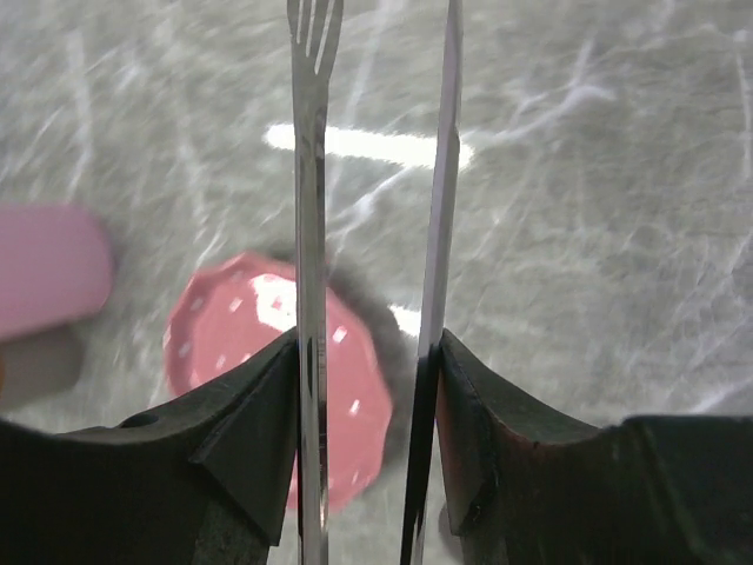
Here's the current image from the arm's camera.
Operator: In the left-right direction, how far is the pink speckled plate at 237,306 from the fingers? Tell me briefly.
Robot: Around 4.2 in left.
Operator: Tell me the distance between the camera and the pink speckled plate at 237,306. Tell me briefly.
Robot: Estimated at 13.5 in.
